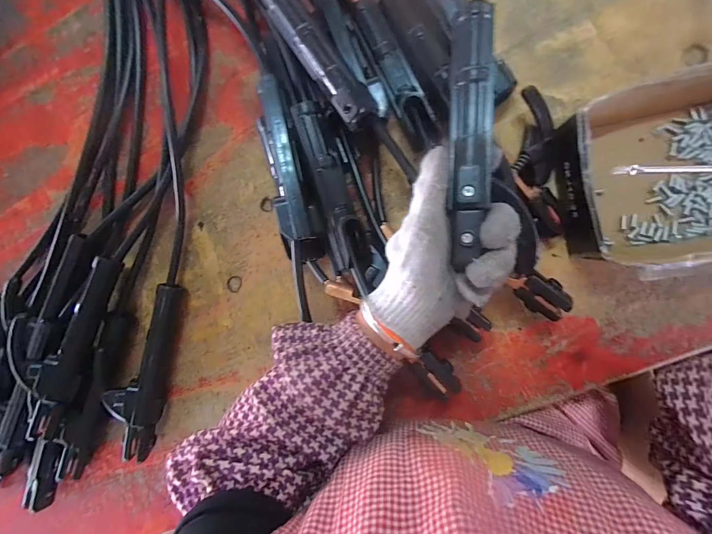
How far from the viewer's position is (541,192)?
1.008ft

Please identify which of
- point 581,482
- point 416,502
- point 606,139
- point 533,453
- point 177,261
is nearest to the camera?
point 416,502

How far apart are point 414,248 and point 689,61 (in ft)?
1.07

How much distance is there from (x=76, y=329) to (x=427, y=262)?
36.7 centimetres

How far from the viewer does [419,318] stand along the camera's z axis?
25.2 cm

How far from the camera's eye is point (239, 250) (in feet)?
1.25

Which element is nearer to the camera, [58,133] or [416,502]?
[416,502]

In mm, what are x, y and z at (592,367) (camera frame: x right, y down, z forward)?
(222, 95, 320)

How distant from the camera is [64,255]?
0.38 metres

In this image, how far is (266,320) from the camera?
0.38 meters

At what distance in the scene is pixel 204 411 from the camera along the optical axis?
0.39 meters

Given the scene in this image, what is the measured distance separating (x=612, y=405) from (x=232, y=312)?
0.47 m

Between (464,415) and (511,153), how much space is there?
0.859 ft

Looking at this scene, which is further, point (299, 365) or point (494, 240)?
point (299, 365)

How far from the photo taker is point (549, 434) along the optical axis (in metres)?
0.35

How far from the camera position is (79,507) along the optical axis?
1.372ft

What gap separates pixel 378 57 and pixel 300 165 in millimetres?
131

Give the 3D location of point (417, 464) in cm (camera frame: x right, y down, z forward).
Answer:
(4.2, 13.5, 23.3)

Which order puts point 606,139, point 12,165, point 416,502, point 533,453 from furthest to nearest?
point 12,165, point 606,139, point 533,453, point 416,502

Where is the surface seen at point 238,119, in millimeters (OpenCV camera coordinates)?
(-132, -165, 383)

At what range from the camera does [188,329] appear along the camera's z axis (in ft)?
1.30

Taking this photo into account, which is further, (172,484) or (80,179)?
(80,179)

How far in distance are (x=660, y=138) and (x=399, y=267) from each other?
280 millimetres
